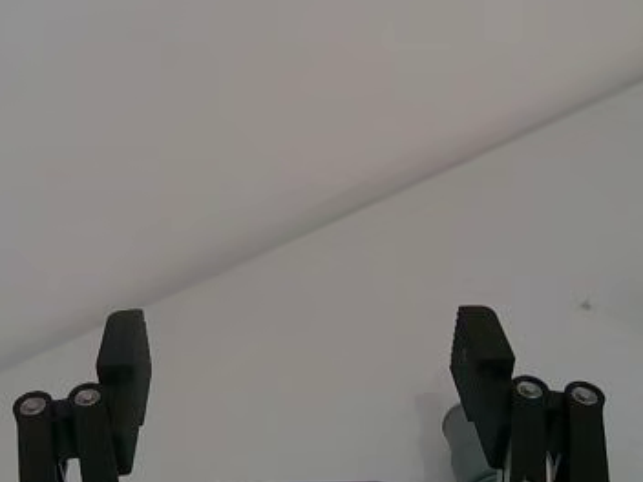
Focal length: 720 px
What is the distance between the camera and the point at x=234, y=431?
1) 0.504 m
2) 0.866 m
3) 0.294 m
3
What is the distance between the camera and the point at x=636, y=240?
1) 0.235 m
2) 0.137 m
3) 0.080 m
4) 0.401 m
4
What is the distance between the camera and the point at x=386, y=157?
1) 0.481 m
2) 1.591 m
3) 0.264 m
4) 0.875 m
1
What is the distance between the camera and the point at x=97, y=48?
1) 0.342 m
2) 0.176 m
1
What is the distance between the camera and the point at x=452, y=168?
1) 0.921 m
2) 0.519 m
2
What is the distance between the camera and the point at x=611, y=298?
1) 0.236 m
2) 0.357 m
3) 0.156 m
2
